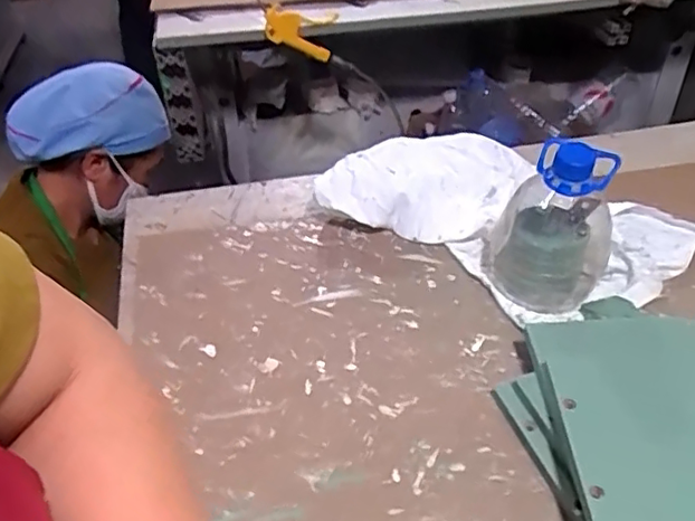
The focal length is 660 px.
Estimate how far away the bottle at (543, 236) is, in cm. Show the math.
Opposite edges: (608, 150), (515, 303)
Real size ≈ 15.0 cm
Size in the image = sqrt((608 - 515)^2 + (303 - 150)^2) = 179 px
Depth = focal length * real size / size in the image = 660 * 15.0 / 179 = 55.3 cm
